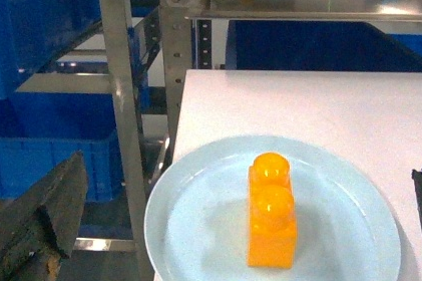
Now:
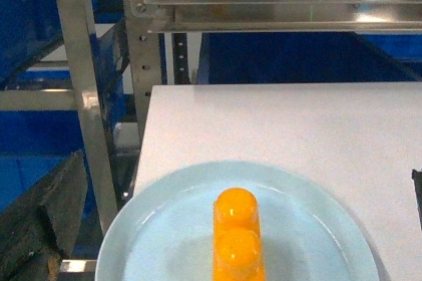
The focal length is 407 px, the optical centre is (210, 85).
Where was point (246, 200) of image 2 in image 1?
[279, 163]
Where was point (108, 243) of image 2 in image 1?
[153, 201]
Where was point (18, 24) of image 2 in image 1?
[58, 12]
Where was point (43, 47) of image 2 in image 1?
[77, 37]
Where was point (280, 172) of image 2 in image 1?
[308, 146]
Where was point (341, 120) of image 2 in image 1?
[365, 105]
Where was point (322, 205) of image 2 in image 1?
[347, 176]
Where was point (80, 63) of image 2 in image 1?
[117, 49]
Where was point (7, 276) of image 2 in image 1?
on the gripper
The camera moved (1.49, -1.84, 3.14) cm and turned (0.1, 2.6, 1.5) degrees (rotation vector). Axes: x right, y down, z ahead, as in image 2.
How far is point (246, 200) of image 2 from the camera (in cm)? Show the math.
In image 1: (279, 163)
Lens distortion: small
Without the rotation = (279, 163) rotated by (-0.1, -2.6, -1.5) degrees = (262, 162)
Parallax in y = 162 − 200 = -38 px
Pixels from centre = 162 − 85 = 77 px
Depth = (focal length × move down − pixels from centre × move ahead) ÷ parallax = (407 × (-1.84) − 77 × 3.14) ÷ (-38) = (-748.88 − 241.78) ÷ (-38) = -990.66 ÷ (-38) = 26.1 cm
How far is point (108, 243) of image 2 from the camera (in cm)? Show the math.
In image 1: (153, 201)
Lens distortion: small
Without the rotation = (153, 201) rotated by (-0.1, -2.6, -1.5) degrees = (137, 204)
Parallax in y = 204 − 243 = -39 px
Pixels from centre = 204 − 85 = 119 px
Depth = (focal length × move down − pixels from centre × move ahead) ÷ parallax = (407 × (-1.84) − 119 × 3.14) ÷ (-39) = (-748.88 − 373.66) ÷ (-39) = -1122.54 ÷ (-39) = 28.8 cm
